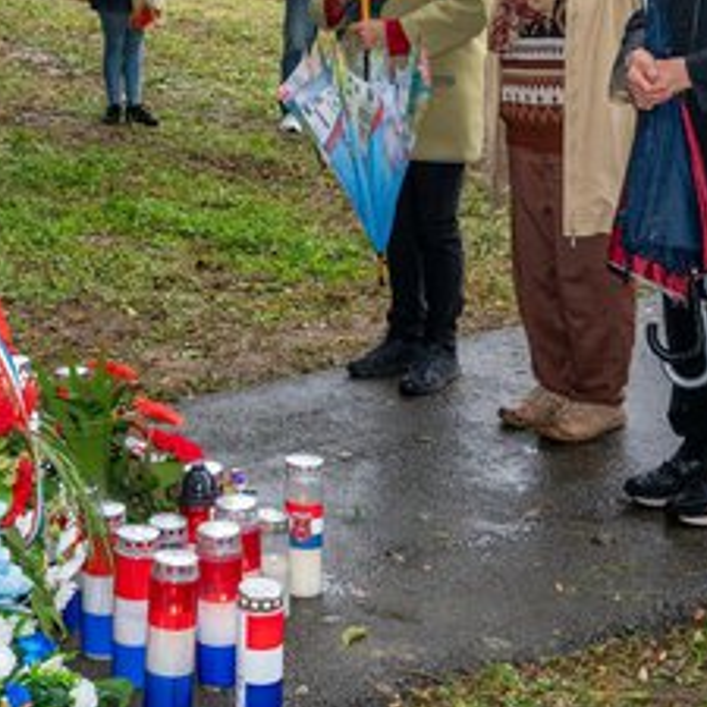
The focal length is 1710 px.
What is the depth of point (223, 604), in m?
3.490
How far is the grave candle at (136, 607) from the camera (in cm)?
351.0
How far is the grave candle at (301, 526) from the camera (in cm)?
403.1
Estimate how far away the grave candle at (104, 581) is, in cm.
364.6
